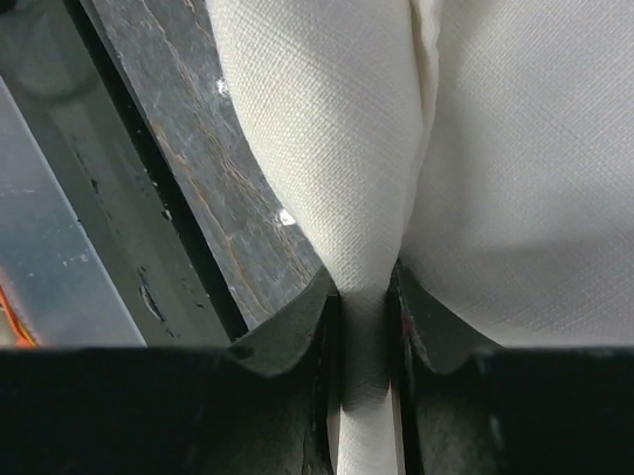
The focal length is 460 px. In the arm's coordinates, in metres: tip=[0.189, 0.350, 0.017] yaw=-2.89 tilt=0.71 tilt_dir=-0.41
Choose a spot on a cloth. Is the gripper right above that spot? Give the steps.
Cloth: at (503, 104)
Going straight down, the gripper lands at: (378, 255)
Offset right in the image ≈ 0.038 m
Offset up in the image ≈ 0.057 m
Image right, in the arm's axes = (cos(yaw), sin(yaw)) = (cos(-2.89), sin(-2.89)) = (-0.969, -0.249)
Image up, in the arm's axes = (-sin(yaw), cos(yaw)) = (0.249, -0.969)
Move = offset right × image right + offset up × image up = 0.038 × (-0.969, -0.249) + 0.057 × (0.249, -0.969) = (-0.023, -0.065) m
New position = tip + move = (0.189, 0.350) + (-0.023, -0.065) = (0.166, 0.285) m
Distance to move = √((-0.023)² + (-0.065)²) = 0.069 m
Lined up (within 0.02 m)? 0.069 ≥ 0.02, so no
